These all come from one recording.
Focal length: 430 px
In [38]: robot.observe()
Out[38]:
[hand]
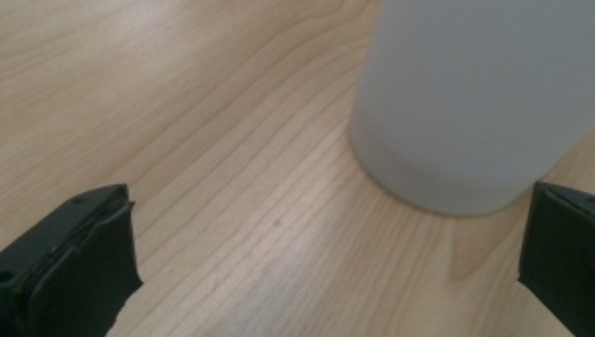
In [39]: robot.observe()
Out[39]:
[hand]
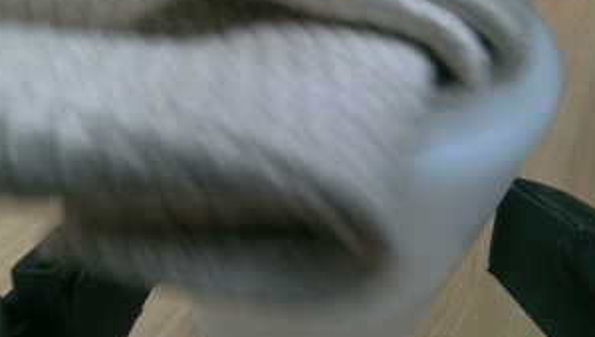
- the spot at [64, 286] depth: 6.4 centimetres
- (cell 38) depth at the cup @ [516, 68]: 11.8 centimetres
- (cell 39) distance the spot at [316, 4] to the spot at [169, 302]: 13.6 centimetres
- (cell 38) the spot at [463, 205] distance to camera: 16.9 centimetres
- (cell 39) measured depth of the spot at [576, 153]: 23.7 centimetres
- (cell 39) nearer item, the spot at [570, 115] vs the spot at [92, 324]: the spot at [92, 324]
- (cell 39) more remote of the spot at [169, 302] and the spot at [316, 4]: the spot at [169, 302]
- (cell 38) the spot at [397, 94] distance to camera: 14.5 centimetres
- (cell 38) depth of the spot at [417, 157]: 15.7 centimetres
